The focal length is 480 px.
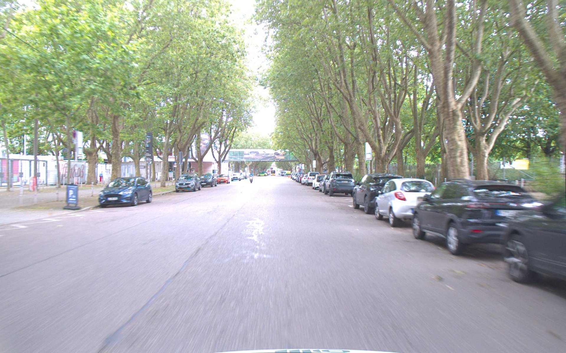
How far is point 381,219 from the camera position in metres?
17.6

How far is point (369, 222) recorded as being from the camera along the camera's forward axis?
1653 cm

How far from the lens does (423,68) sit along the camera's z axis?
24.0 meters

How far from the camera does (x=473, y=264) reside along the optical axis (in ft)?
29.0

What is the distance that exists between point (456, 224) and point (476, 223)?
861 millimetres

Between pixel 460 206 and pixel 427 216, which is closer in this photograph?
pixel 460 206

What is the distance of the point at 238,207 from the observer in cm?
2160

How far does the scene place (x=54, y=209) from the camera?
22280mm

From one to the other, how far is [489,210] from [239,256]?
16.0 ft

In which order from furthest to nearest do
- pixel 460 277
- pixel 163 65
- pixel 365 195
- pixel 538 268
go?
pixel 163 65 > pixel 365 195 > pixel 460 277 > pixel 538 268

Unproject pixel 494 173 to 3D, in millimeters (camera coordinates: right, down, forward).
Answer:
(14714, -5, 33827)

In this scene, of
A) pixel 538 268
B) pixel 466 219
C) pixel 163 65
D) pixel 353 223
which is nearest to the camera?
pixel 538 268

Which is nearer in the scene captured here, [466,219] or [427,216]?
[466,219]

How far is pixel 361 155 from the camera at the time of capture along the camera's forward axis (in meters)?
40.2

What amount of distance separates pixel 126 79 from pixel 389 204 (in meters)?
15.4

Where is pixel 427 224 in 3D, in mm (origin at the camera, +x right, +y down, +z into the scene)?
(3433, 1194, 11673)

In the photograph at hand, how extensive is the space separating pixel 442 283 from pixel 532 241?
55.7 inches

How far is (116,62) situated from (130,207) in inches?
268

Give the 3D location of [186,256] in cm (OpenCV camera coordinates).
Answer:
(-192, 150, 903)

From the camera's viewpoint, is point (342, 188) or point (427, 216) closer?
point (427, 216)

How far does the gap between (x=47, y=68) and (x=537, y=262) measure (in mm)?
25037

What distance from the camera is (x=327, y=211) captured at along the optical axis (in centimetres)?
2061

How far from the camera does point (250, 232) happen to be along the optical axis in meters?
12.9
